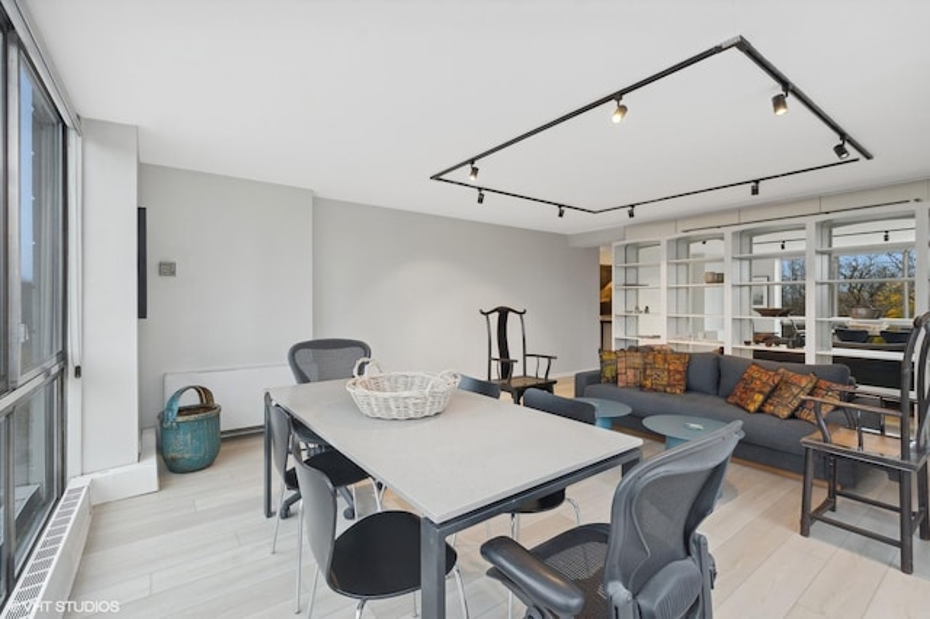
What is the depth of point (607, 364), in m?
4.441
